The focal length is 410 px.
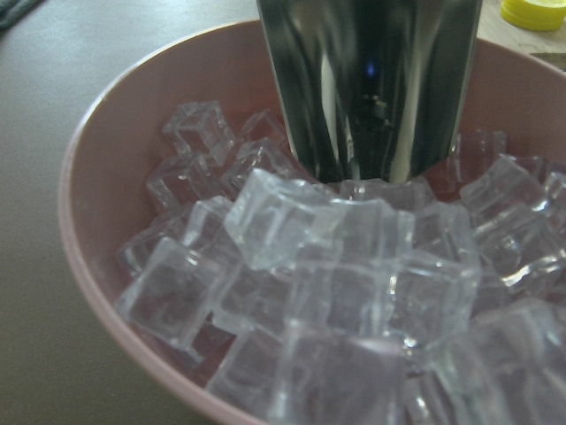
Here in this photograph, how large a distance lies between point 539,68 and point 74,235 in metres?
0.20

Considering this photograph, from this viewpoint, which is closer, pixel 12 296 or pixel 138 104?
pixel 138 104

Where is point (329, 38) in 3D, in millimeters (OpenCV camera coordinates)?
(18, -67, 157)

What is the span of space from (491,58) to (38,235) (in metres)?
0.26

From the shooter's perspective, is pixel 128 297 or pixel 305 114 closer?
pixel 128 297

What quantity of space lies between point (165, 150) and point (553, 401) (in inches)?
6.81

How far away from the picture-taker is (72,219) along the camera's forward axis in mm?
127

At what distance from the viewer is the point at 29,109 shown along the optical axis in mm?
309

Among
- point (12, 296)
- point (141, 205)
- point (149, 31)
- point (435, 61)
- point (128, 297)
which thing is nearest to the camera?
point (128, 297)

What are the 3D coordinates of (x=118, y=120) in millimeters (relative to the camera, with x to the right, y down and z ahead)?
(-69, -39, 171)

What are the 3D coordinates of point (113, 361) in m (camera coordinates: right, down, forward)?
(-0.077, 0.067, 0.187)

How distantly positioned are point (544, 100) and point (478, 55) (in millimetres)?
38

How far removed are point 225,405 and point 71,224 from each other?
0.246ft

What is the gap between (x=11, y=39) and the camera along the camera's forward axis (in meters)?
0.38

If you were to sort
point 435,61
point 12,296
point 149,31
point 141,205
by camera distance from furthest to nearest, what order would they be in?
point 149,31 → point 12,296 → point 141,205 → point 435,61

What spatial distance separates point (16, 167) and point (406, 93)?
246 millimetres

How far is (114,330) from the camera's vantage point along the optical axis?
0.320 feet

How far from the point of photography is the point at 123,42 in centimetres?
38.0

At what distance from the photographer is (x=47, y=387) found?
7.03 inches

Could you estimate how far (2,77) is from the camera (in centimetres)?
33.6

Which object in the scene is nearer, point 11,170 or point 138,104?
point 138,104

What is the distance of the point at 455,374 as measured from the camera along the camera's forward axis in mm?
110

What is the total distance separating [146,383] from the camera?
7.12 inches
